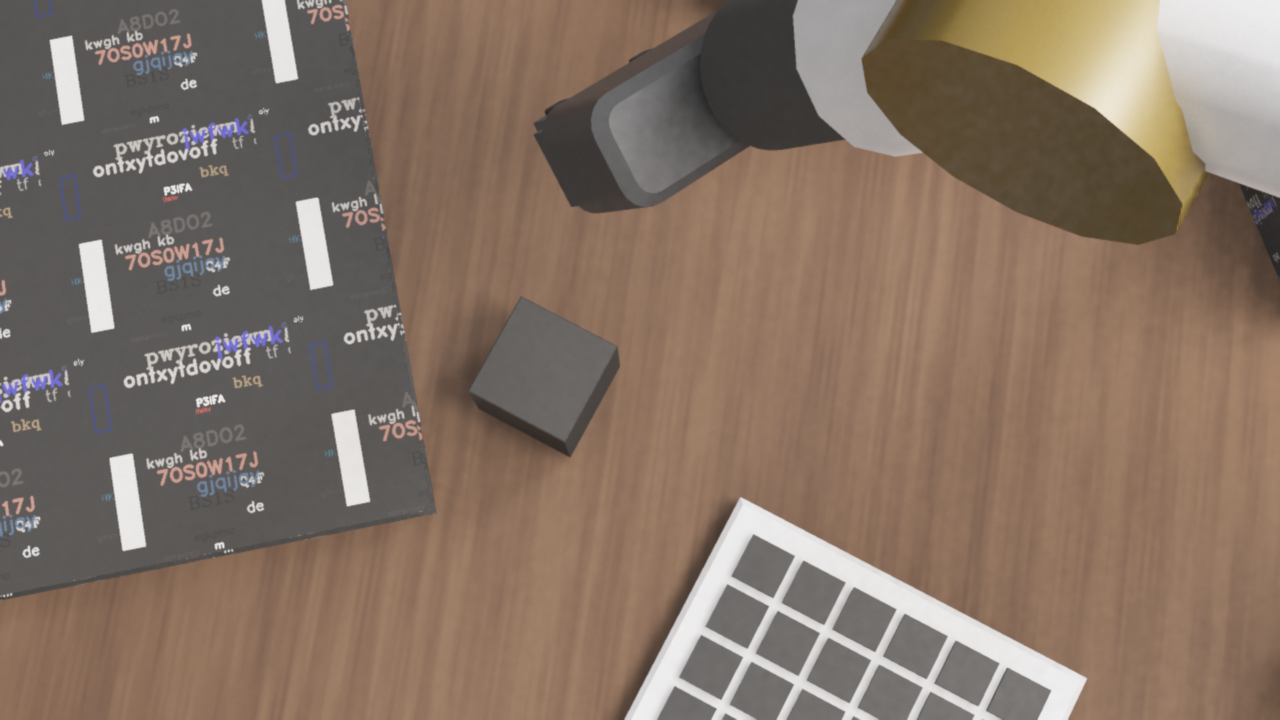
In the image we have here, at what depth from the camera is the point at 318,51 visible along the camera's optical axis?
2.092ft

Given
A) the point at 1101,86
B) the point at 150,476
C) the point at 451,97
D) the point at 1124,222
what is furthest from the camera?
the point at 451,97

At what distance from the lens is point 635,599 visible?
0.61 meters

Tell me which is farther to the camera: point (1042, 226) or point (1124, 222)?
point (1042, 226)

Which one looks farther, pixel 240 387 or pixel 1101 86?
pixel 240 387

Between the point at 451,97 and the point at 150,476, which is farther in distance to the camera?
the point at 451,97

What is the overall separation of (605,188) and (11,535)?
0.28 metres

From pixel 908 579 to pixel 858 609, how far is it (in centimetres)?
2.8

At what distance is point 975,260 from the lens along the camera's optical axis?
0.63 meters

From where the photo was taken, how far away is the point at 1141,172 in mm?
317

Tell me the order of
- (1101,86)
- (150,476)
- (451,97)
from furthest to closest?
1. (451,97)
2. (150,476)
3. (1101,86)

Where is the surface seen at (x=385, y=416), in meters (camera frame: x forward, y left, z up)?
(0.612, 0.088, -0.019)

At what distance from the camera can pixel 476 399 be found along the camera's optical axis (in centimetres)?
60.0

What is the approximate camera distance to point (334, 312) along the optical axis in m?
0.62

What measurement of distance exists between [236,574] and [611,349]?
0.15 metres

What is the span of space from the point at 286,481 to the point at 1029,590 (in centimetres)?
25.8

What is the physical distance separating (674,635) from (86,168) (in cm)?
26.5

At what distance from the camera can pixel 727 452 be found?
0.62 meters

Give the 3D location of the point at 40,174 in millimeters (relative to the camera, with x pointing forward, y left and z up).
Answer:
(630, 213, 66)

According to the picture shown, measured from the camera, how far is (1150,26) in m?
0.31

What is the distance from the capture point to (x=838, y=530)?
2.020 ft

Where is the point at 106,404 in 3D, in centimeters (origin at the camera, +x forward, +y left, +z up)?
(61.4, 18.4, -1.5)

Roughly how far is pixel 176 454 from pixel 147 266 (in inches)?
2.67
